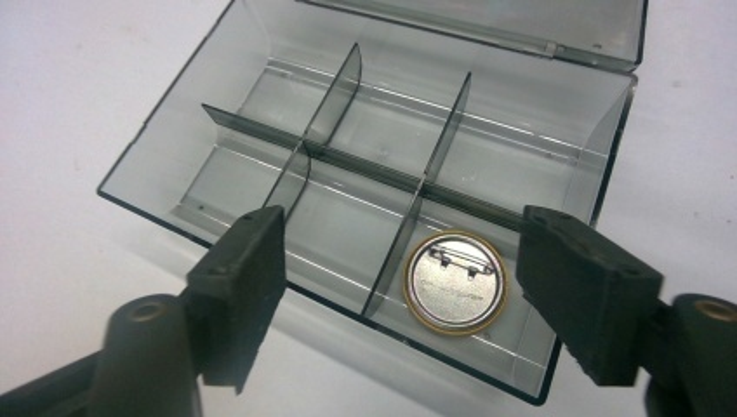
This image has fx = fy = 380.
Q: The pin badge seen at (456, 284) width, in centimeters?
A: 4.1 cm
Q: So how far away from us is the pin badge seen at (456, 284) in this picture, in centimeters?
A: 15.9 cm
